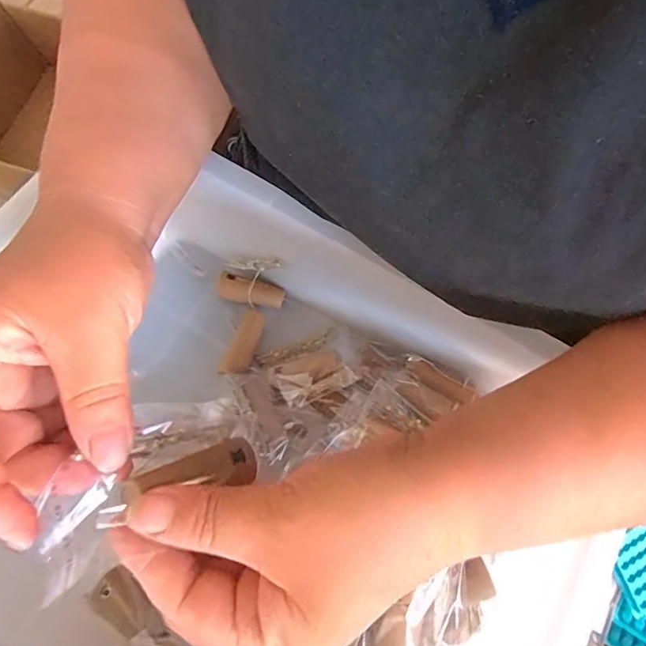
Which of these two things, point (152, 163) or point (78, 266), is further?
point (152, 163)

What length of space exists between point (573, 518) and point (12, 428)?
0.214m

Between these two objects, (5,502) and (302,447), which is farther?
(302,447)

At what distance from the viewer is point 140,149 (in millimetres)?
237

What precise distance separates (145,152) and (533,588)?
11.25 inches

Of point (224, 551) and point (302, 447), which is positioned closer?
point (224, 551)

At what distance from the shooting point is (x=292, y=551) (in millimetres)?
175

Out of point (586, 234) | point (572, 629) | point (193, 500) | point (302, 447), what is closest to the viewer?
point (586, 234)

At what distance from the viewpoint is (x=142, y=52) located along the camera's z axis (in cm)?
24.7

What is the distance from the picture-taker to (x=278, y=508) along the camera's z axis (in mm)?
180

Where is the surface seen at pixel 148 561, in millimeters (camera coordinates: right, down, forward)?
(-61, 84, 192)

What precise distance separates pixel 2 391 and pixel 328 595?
0.137m

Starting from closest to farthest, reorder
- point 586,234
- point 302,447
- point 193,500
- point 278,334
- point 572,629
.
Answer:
point 586,234 → point 193,500 → point 572,629 → point 302,447 → point 278,334

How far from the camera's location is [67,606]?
33.5cm

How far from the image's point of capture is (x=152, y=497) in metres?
0.195

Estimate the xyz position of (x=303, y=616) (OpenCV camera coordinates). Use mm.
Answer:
(-5, 97, 175)

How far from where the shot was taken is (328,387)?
0.332 meters

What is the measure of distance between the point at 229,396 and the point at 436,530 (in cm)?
20.2

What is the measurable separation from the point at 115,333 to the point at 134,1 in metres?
0.175

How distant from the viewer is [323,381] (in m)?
0.339

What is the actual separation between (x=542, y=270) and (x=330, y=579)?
13.9 centimetres

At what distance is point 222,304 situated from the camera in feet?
1.283

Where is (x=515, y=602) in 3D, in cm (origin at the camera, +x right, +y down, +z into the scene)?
(10.0, 14.2, 25.7)
